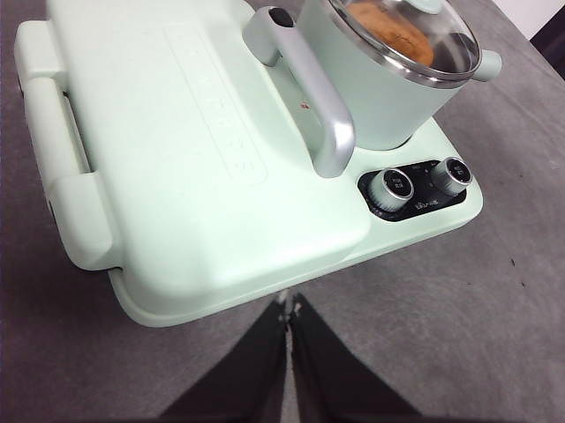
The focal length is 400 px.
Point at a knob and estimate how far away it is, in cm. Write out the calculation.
Position in the image: (391, 189)
Edges: (376, 176), (405, 204)
Apparent size = sqrt((405 - 376)**2 + (204 - 176)**2) = 40 px
True size ~ 3.3 cm
Distance from the camera = focal length * true size / apparent size = 400 * 3.3 / 40 = 33.0 cm
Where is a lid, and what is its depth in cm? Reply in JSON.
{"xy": [420, 35], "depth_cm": 34.4}
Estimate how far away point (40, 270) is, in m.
0.267
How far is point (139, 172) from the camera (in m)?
0.231
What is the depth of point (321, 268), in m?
0.283
